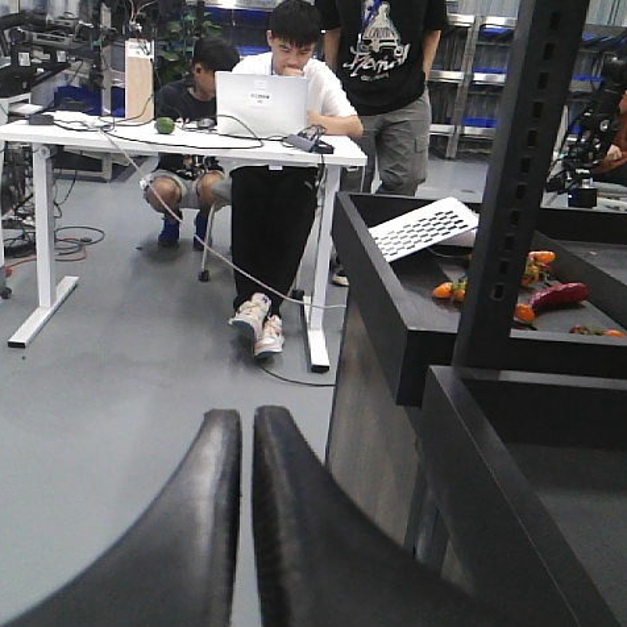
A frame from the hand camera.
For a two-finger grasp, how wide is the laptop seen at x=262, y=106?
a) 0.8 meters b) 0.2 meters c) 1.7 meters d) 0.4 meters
b
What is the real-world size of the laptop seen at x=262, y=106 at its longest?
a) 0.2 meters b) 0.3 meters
b
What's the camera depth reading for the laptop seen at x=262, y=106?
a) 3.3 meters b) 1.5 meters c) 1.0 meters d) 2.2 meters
d
